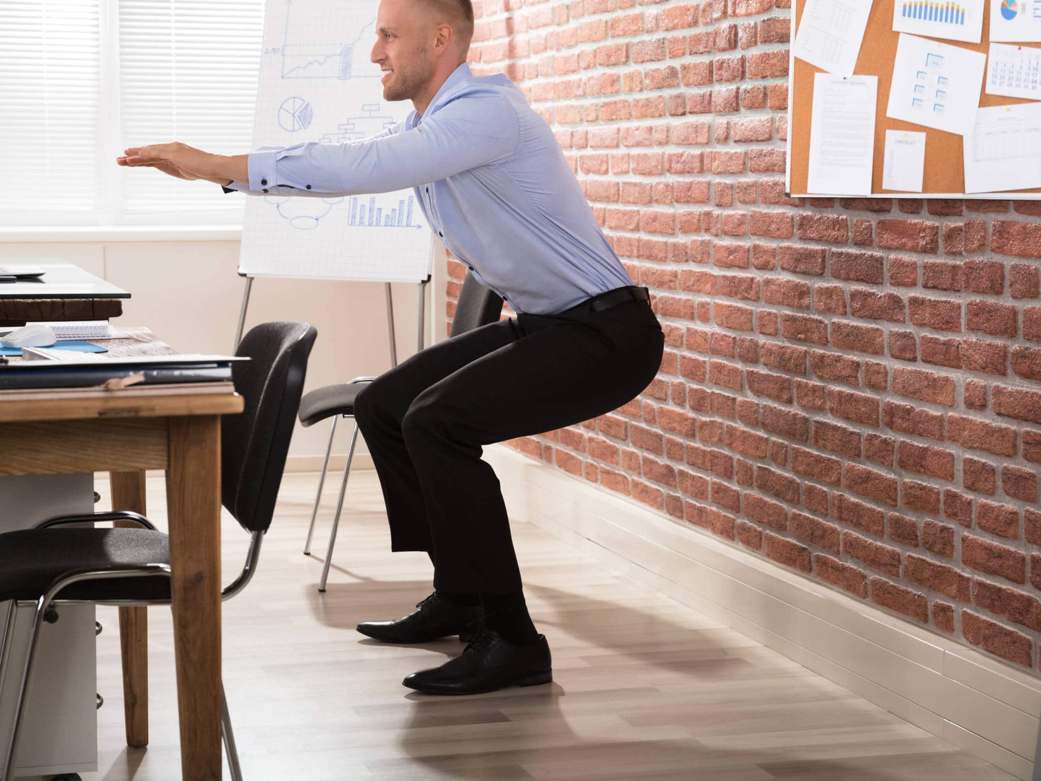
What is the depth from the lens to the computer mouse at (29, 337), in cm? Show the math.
Opposite edges: (2, 339), (56, 338)
Actual size parallel to the image plane ≈ 9.2 cm
Size in the image = √((56 - 2)² + (339 - 338)²) = 54 px
Focal length ≈ 1260 px
Depth = focal length × actual size / size in the image = 1260 × 9.2 / 54 = 214.7 cm
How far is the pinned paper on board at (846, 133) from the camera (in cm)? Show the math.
Opposite edges: (845, 78), (838, 195)
Actual size parallel to the image plane ≈ 23.7 cm
Size in the image = √((845 - 838)² + (195 - 78)²) = 117 px
Depth = focal length × actual size / size in the image = 1260 × 23.7 / 117 = 255.2 cm
